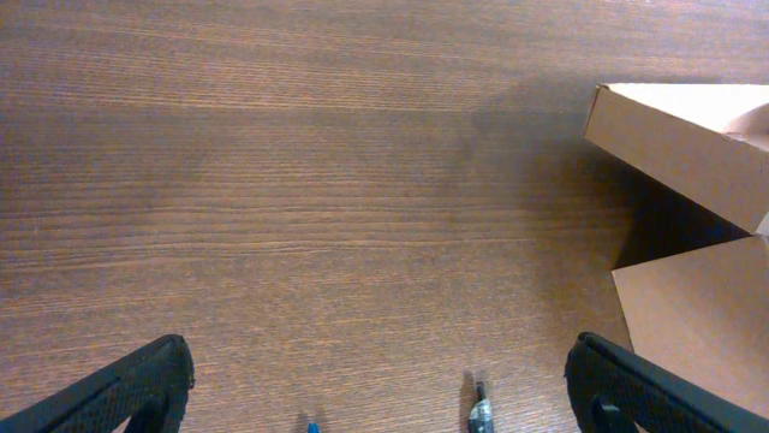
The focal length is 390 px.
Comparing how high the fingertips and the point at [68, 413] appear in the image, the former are higher.
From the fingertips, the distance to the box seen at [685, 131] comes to 226 millimeters.
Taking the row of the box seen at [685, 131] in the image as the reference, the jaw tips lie below it.
